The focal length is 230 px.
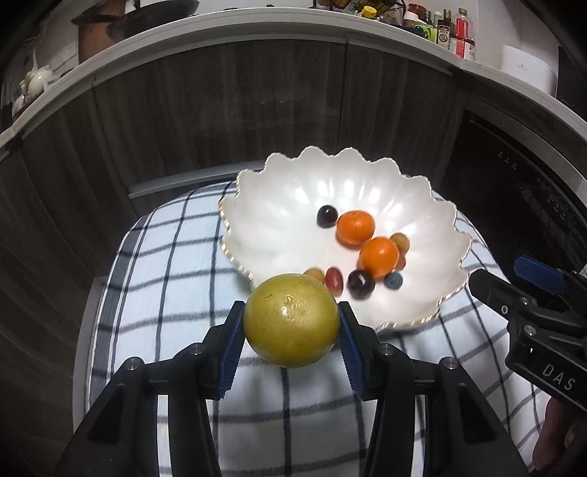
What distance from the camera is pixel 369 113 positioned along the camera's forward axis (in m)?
0.48

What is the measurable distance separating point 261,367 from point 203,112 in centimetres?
50.1

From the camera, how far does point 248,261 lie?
208mm

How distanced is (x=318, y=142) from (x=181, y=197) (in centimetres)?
36.2

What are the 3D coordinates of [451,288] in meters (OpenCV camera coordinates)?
(0.149, 0.035, 0.168)

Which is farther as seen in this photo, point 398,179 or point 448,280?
point 398,179

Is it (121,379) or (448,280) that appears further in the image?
(448,280)

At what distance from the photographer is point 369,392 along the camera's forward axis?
0.198ft

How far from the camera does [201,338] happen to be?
195 millimetres

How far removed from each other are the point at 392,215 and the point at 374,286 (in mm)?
138

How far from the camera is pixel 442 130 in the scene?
0.52m

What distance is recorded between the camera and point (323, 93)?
0.43m

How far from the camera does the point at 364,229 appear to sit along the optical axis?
0.25 m

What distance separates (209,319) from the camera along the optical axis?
0.21 metres

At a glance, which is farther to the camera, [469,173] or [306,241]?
[469,173]

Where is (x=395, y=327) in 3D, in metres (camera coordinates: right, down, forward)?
(0.077, 0.057, 0.147)

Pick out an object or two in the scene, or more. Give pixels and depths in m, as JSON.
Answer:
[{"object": "white scalloped bowl", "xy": [294, 191], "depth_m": 0.314}, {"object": "round yellow-green fruit", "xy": [292, 320], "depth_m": 0.087}, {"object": "dark check", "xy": [165, 294], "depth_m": 0.224}]

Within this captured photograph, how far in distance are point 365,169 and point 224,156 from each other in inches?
13.91
